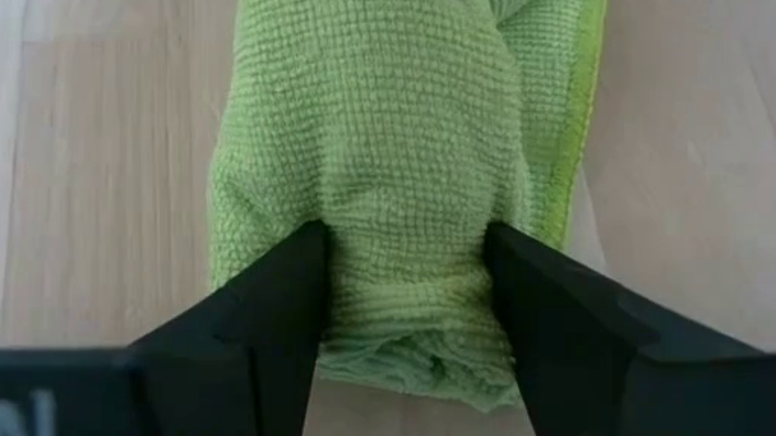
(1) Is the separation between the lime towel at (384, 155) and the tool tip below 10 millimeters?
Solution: No.
